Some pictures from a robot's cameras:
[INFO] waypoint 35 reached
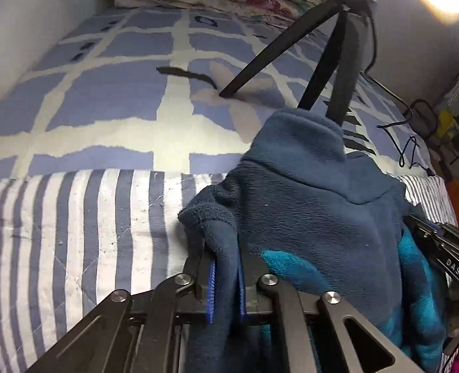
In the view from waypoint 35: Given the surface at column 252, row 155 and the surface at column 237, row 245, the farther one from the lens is the surface at column 252, row 155.
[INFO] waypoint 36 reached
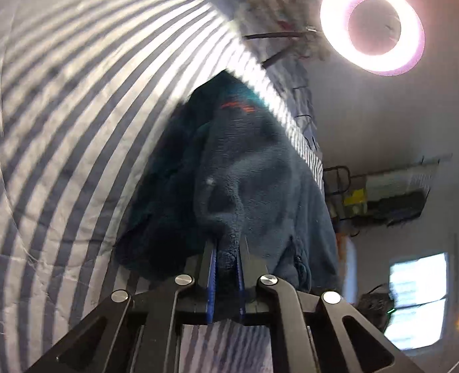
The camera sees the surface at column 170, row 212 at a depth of 15.2 cm.
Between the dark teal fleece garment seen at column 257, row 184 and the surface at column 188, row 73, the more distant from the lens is the surface at column 188, row 73.
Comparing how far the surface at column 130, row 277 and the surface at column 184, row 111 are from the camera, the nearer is the surface at column 130, row 277.
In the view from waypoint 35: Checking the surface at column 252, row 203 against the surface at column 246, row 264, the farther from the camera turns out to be the surface at column 252, row 203.
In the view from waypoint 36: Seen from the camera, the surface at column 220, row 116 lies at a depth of 17.3 cm.
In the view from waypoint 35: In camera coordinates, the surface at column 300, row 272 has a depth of 10.4 cm.
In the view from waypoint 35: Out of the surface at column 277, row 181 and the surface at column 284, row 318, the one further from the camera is the surface at column 277, row 181.
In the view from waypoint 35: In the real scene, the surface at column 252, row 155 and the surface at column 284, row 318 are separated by 9.7 cm, point to point.
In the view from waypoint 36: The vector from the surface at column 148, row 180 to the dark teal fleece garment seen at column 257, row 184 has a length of 10.4 cm.
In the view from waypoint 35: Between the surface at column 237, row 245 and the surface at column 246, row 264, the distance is 1.4 cm.
